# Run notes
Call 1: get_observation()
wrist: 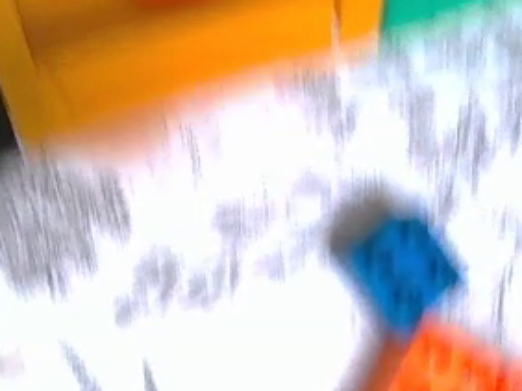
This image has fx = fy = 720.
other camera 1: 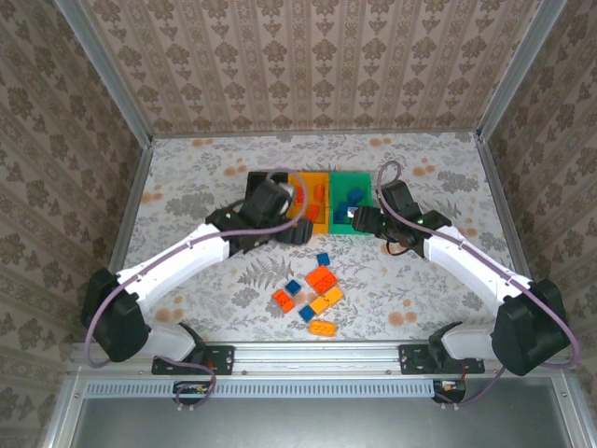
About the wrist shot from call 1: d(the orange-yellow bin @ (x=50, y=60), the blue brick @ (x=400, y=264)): 0.130 m.
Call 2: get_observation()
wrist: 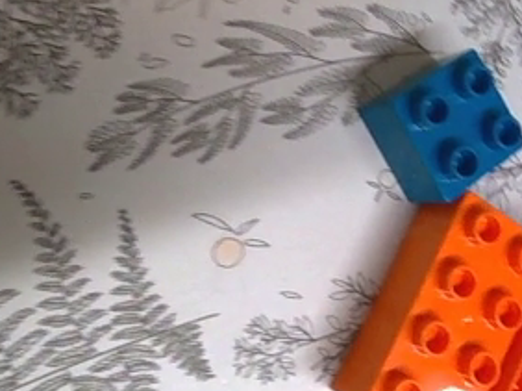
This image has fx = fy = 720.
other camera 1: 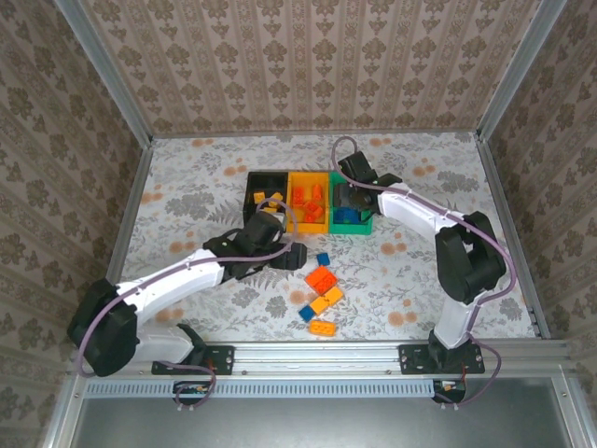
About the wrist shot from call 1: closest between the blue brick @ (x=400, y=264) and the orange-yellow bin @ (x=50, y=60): The orange-yellow bin.
